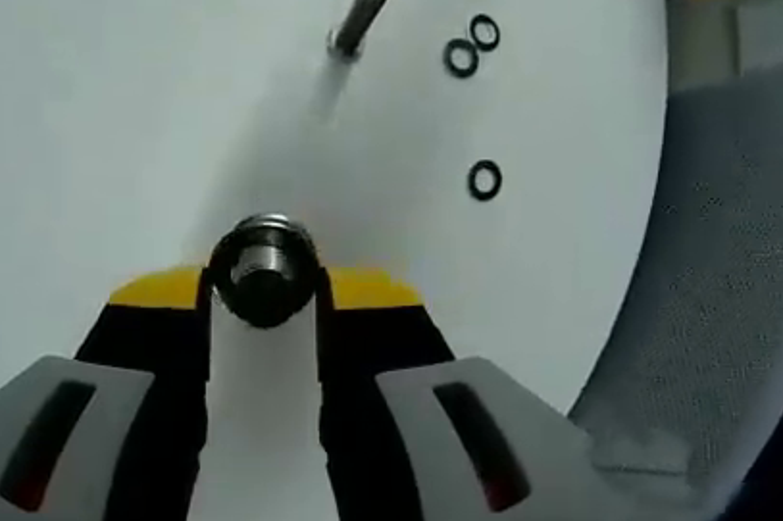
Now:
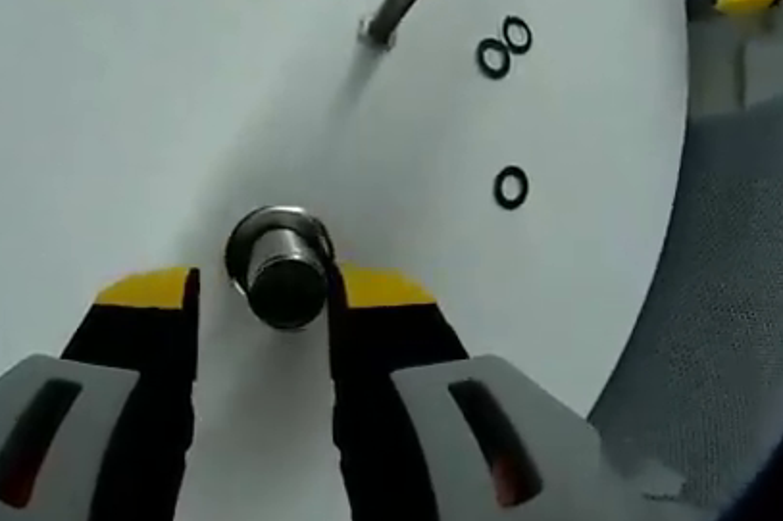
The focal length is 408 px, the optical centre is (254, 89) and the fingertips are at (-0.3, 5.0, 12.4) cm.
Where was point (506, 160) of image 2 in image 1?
[478, 154]
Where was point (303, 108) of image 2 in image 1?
[284, 118]
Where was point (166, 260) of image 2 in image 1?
[176, 261]
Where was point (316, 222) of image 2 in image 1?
[298, 227]
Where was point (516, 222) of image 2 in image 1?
[491, 213]
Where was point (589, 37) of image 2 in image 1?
[561, 27]
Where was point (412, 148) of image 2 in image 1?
[387, 150]
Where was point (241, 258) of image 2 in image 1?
[226, 266]
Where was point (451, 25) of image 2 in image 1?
[417, 29]
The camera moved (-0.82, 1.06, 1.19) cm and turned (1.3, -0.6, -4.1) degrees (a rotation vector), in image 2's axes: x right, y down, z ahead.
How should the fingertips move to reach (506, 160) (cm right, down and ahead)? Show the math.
In image 1: (478, 154)
Lens distortion: too large to triangulate
Depth ≈ 15.3 cm
Right of the camera ≈ 11.1 cm
Down from the camera ≈ 3.1 cm
From the fingertips = (right, down, depth) - fingertips = (11.1, 3.1, 15.3) - (-0.3, 5.0, 12.4) = (11.4, -1.9, 2.9) cm
Between the fingers? no
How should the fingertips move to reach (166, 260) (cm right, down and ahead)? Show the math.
In image 1: (176, 261)
Lens distortion: too large to triangulate
Depth ≈ 15.0 cm
Right of the camera ≈ -3.5 cm
Down from the camera ≈ 6.8 cm
From the fingertips = (right, down, depth) - fingertips = (-3.5, 6.8, 15.0) - (-0.3, 5.0, 12.4) = (-3.2, 1.8, 2.6) cm
Between the fingers? no
